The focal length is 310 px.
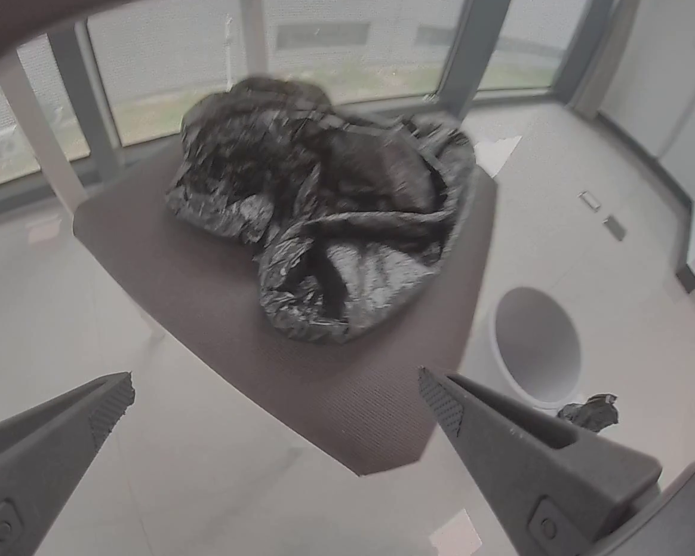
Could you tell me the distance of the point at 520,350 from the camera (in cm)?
68.1

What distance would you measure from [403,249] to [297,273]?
0.090 m

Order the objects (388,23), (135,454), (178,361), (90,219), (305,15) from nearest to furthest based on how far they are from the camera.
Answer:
(90,219) → (135,454) → (178,361) → (305,15) → (388,23)

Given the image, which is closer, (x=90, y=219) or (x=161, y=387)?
(x=90, y=219)

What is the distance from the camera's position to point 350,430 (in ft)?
0.643

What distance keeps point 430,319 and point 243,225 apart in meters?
0.160

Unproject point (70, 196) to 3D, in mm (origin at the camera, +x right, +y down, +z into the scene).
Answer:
(-267, -72, 216)

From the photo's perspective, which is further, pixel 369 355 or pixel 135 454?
pixel 135 454

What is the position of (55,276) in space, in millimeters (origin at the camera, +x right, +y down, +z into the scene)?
(-720, 29, 560)

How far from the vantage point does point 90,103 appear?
469 millimetres

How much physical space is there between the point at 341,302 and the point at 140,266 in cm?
15.8

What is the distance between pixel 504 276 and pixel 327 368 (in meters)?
0.870

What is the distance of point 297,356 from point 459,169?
258mm

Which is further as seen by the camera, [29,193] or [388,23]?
[388,23]

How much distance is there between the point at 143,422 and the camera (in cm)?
49.9

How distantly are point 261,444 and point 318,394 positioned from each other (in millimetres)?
449

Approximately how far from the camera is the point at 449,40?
1.153 meters

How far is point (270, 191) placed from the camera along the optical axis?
24.3 cm

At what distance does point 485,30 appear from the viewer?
1.032 meters

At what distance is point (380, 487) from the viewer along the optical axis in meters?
0.567

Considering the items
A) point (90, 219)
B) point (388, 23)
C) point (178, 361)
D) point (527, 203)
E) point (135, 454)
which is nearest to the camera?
point (90, 219)

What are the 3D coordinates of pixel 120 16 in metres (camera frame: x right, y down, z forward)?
(-0.531, -0.648, 0.453)

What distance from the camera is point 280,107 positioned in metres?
0.226
